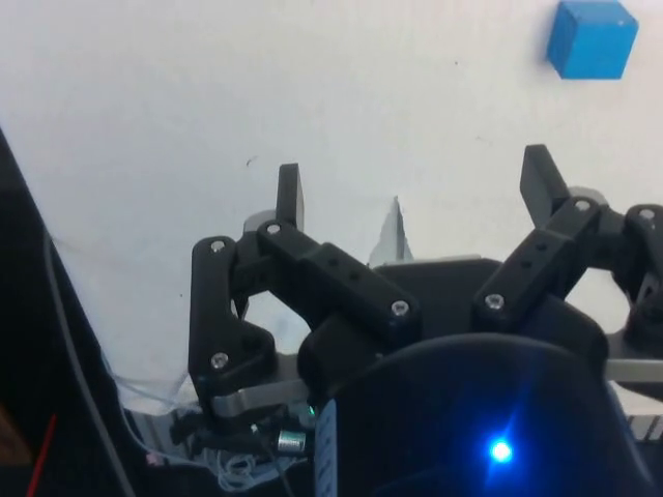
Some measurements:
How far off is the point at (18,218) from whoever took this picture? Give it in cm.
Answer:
122.6
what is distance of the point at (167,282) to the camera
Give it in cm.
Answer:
74.0
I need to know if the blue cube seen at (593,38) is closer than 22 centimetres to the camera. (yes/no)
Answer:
No
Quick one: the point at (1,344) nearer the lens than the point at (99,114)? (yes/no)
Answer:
No
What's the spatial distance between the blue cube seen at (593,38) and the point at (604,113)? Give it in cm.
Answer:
11.9
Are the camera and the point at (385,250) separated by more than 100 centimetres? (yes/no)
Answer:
No
